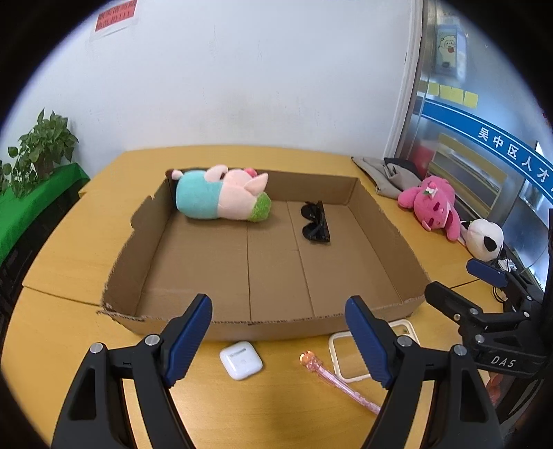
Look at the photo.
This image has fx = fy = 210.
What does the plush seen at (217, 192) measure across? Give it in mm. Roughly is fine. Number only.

102

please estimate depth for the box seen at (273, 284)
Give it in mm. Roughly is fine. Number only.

331

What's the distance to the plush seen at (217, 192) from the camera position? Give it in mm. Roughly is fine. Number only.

373

